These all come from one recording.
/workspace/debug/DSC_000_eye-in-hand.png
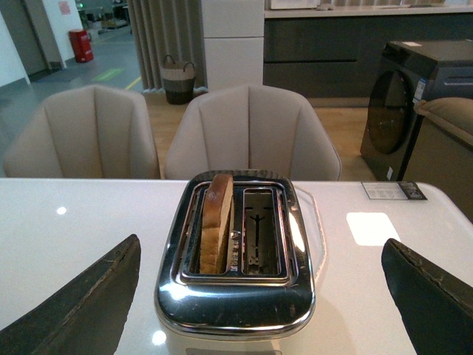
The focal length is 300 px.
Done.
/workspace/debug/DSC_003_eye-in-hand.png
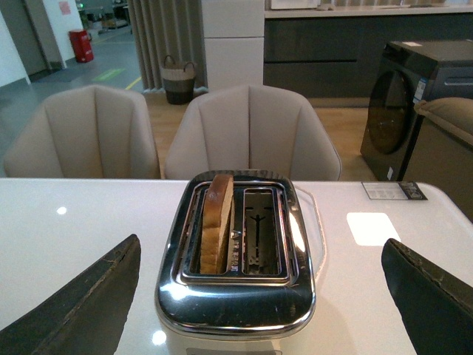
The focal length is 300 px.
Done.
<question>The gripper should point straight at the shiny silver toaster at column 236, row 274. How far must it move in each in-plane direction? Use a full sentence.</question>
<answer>You point straight at the shiny silver toaster at column 236, row 274 after moving 0.8 centimetres left and 15.2 centimetres down.</answer>
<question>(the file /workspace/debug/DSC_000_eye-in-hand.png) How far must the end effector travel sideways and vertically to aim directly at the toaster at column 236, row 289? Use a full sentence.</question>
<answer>Lining up the fingers on the toaster at column 236, row 289 means moving them 0.8 centimetres left and 15.2 centimetres down.</answer>
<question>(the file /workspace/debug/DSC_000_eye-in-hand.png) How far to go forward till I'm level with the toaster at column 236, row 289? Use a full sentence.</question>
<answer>The along-axis distance from the fingertips to the toaster at column 236, row 289 works out to 10.8 centimetres.</answer>
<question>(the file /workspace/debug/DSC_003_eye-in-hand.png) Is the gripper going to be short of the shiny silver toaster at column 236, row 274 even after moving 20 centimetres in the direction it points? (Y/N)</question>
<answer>N.</answer>
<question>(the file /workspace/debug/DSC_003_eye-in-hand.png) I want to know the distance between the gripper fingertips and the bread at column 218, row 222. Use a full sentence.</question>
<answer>The gap between the jaw tips and the bread at column 218, row 222 is about 20.1 centimetres.</answer>
